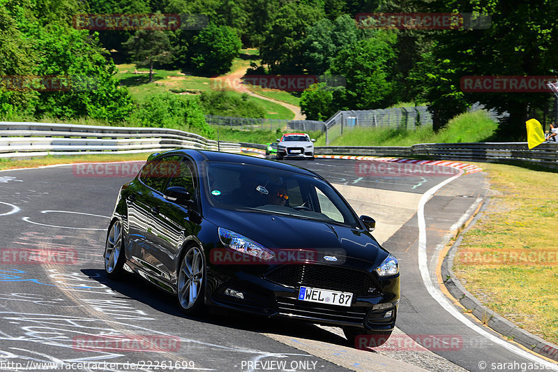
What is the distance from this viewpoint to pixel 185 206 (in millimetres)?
7090

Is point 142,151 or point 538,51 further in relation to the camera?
point 538,51

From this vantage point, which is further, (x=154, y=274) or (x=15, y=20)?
(x=15, y=20)

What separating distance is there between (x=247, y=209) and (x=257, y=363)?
2.22 m

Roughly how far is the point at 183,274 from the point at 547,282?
678 cm

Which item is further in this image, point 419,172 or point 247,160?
point 419,172

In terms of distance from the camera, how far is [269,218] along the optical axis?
22.5 ft

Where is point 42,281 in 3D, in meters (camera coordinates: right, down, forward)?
(-2.60, 1.05, 7.43)

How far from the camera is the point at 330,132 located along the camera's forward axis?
238 feet

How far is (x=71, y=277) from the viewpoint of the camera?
7891 mm

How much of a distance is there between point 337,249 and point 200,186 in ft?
5.61

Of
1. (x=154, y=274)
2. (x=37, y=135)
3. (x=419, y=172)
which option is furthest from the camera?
(x=419, y=172)

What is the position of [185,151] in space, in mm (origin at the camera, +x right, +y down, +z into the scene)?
(-1132, -424, 8227)

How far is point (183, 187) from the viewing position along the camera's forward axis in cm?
727

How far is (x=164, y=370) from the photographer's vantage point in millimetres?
4629

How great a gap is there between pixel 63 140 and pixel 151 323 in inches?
813

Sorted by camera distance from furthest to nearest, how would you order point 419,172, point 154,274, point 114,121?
1. point 114,121
2. point 419,172
3. point 154,274

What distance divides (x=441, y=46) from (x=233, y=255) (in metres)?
43.9

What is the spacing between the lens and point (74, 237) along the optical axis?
1082cm

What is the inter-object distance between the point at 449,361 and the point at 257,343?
2.19 m

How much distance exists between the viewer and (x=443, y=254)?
1358 centimetres

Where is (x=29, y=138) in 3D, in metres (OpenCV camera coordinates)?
(-8.41, -1.60, 22.81)

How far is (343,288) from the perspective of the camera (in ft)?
20.7
